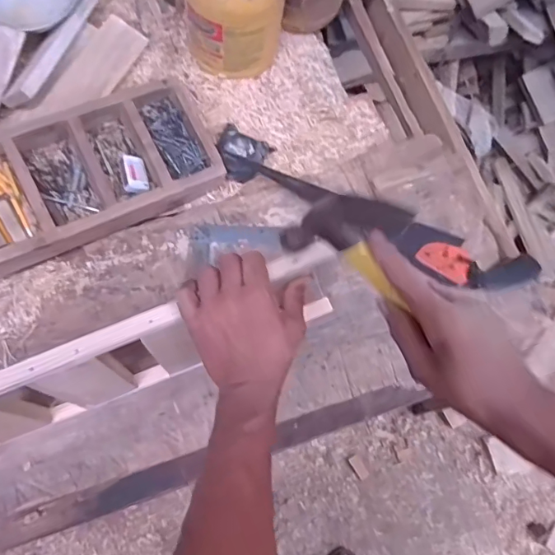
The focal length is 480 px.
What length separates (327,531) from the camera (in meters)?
1.31

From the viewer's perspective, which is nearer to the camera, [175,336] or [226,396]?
[226,396]

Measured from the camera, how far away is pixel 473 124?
4.744 feet

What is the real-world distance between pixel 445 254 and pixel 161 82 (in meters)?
0.52

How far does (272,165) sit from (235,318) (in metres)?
0.44

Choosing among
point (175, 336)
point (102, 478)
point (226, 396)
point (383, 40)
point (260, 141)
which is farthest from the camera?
point (383, 40)

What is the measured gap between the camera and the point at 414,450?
1.40m

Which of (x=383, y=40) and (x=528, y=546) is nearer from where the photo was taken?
(x=383, y=40)

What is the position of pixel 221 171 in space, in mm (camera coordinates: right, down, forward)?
(-89, -167, 750)

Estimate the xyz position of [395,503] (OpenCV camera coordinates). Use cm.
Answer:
(32.2, 62.4, 135.5)

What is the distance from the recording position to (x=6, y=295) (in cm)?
68.8

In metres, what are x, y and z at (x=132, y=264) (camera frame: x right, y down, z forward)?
(-0.225, -0.020, 0.720)

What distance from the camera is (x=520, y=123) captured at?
159.4cm

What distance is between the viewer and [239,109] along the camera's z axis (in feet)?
2.72

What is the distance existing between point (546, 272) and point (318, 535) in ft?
3.17

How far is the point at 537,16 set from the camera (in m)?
1.28

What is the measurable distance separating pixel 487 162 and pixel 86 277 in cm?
129.0

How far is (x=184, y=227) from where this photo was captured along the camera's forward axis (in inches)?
29.56

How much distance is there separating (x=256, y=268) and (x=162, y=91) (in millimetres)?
428

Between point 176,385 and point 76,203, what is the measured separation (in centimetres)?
31.4

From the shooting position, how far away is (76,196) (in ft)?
2.33

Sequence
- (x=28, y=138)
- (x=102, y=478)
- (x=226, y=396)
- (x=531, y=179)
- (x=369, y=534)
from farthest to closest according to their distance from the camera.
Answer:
1. (x=531, y=179)
2. (x=369, y=534)
3. (x=28, y=138)
4. (x=102, y=478)
5. (x=226, y=396)

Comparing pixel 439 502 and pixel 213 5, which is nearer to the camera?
pixel 213 5
